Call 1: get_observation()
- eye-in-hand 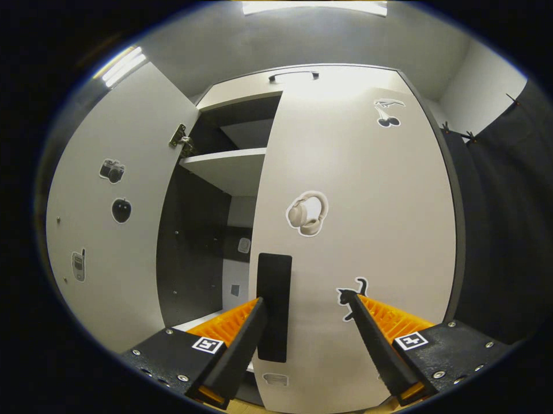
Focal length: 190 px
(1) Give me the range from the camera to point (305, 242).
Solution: 20 centimeters.
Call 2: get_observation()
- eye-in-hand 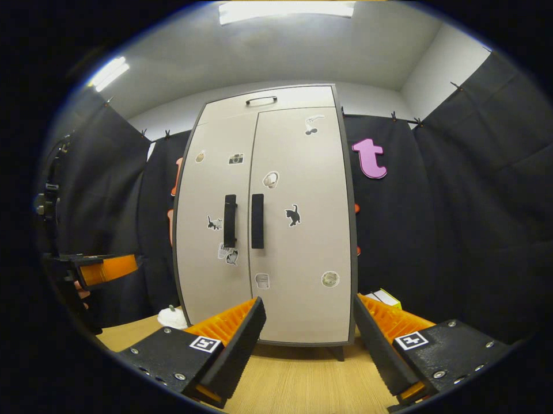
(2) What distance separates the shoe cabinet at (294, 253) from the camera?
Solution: 45 centimeters.
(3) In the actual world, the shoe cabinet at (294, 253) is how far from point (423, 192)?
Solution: 85 centimeters.
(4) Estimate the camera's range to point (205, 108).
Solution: 67 centimeters.
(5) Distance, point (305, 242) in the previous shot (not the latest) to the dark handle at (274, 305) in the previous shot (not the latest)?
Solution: 9 centimeters.
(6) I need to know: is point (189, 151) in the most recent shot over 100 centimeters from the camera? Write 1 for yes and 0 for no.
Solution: 0
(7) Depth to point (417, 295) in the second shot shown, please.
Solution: 65 centimeters.
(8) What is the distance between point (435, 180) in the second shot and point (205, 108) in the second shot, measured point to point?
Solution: 125 centimeters.
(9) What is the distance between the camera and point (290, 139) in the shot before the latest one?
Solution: 26 centimeters.
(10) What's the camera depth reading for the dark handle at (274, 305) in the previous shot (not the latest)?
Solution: 16 centimeters.
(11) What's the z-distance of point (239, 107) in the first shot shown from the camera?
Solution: 39 centimeters.
